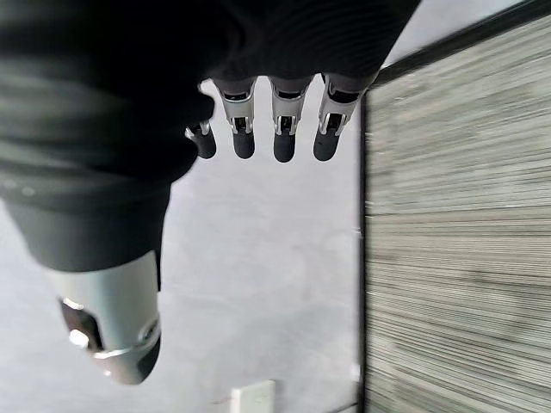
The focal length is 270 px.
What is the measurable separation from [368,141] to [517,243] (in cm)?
43.2

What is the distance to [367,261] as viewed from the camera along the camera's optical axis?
2.472 feet

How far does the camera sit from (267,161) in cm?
55.7

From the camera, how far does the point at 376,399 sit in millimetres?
687

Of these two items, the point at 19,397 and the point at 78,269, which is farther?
the point at 19,397

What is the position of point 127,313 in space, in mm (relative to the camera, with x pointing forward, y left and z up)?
(75, 37, -26)

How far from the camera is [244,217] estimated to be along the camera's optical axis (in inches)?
20.36

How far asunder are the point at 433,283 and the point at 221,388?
0.504 m

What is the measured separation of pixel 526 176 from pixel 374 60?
2.095ft

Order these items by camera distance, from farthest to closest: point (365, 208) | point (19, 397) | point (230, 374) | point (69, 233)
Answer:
point (365, 208), point (230, 374), point (19, 397), point (69, 233)

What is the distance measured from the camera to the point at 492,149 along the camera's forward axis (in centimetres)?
56.9

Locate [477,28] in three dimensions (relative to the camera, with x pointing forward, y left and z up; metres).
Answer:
(0.591, -0.474, 0.420)

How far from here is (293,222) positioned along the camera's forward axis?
1.947 ft

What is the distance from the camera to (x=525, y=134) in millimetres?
529

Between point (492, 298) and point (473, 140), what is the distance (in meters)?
0.337

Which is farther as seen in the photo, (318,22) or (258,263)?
(258,263)

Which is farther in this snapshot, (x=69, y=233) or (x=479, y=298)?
(x=479, y=298)

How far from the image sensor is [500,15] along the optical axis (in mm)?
551

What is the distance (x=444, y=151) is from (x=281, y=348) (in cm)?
58.3

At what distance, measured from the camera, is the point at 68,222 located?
6.1cm

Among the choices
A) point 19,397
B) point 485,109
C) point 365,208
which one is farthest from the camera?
point 365,208

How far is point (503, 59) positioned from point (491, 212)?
1.086 ft

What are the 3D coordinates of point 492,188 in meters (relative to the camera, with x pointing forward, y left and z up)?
(0.560, -0.475, 0.065)
